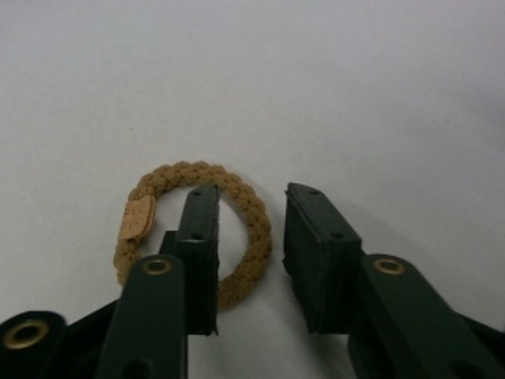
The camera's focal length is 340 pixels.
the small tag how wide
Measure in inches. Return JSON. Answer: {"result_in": 0.4}
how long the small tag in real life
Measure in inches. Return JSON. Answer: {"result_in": 0.6}
